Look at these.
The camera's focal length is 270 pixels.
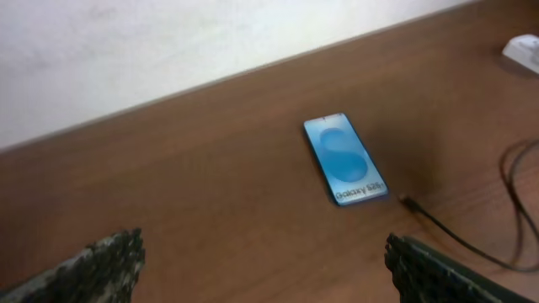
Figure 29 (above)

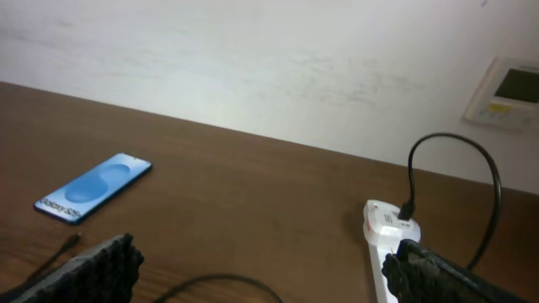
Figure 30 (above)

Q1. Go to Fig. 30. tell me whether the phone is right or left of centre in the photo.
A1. Left.

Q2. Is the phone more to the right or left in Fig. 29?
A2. Right.

